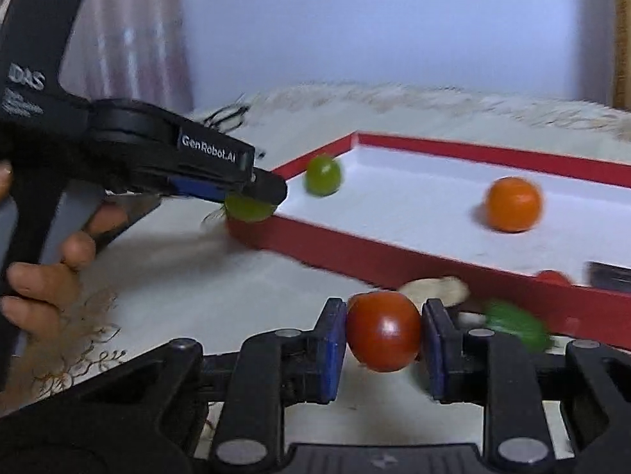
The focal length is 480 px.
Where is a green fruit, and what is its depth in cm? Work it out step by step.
Pixel: (322, 180)
Edge pixels: (323, 155), (323, 196)
Size in the image = 196 - 155 = 41 px
Real size ≈ 3.6 cm
Distance from the camera = focal length · real size / size in the image = 480 · 3.6 / 41 = 42.1 cm
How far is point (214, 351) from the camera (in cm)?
23.9
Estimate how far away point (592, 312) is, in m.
0.217
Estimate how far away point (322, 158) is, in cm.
42.0
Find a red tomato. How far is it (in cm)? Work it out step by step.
Pixel: (383, 322)
Edge pixels: (383, 291), (383, 371)
Size in the image = 371 - 291 = 80 px
Real size ≈ 2.2 cm
Distance from the camera = focal length · real size / size in the image = 480 · 2.2 / 80 = 13.2 cm
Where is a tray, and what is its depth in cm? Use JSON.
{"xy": [401, 221], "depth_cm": 37.0}
